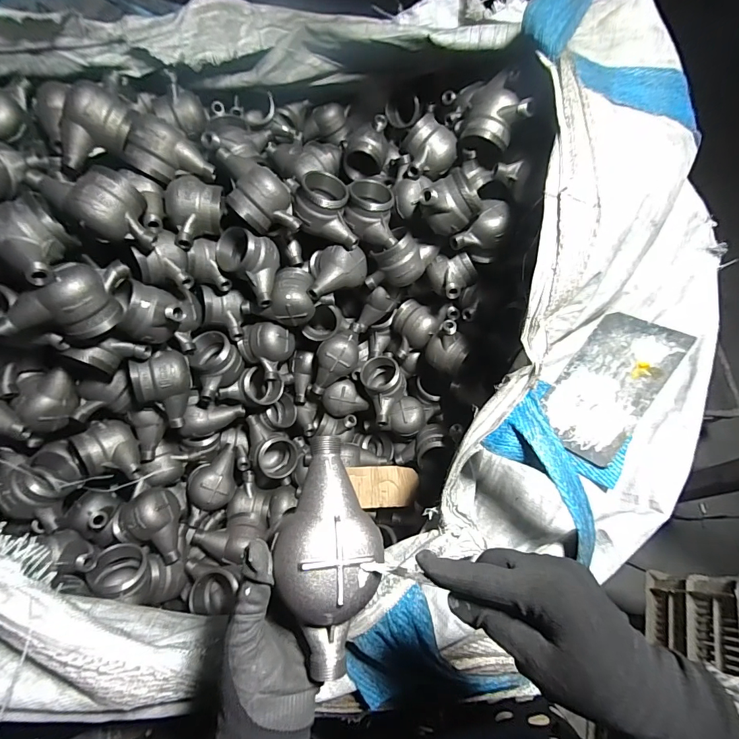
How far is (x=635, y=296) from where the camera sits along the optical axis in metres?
0.60

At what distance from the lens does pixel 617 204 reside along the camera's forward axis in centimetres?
49.5

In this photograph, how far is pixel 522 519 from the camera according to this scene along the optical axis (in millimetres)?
542

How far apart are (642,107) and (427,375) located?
21.24 inches

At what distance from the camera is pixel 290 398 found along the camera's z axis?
2.809 ft

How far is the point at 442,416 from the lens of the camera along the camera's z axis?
31.95 inches

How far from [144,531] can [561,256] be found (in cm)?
74.9

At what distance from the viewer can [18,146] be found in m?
0.57

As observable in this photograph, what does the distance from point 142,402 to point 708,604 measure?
98.7 centimetres

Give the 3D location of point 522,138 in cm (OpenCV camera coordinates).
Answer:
(23.0, -34.7, 58.2)

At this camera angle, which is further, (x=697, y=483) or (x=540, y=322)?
(x=697, y=483)

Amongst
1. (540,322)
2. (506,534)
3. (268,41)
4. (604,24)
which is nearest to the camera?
(540,322)

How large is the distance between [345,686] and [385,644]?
7.4 cm

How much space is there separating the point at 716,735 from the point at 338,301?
74.4cm

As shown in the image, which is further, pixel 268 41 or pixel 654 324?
pixel 268 41

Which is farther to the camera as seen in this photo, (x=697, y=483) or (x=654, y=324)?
(x=697, y=483)

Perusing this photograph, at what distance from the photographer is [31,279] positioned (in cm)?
46.0

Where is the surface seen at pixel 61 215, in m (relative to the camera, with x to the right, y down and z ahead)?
(-0.419, -0.210, 0.527)

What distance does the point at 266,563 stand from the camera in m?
0.26

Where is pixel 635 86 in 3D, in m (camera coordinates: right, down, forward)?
(0.389, -0.414, 0.567)

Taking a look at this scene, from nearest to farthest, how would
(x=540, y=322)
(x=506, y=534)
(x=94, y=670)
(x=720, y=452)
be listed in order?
(x=94, y=670) < (x=540, y=322) < (x=506, y=534) < (x=720, y=452)

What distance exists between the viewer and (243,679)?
0.807 ft

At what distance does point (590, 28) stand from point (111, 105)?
29.01 inches
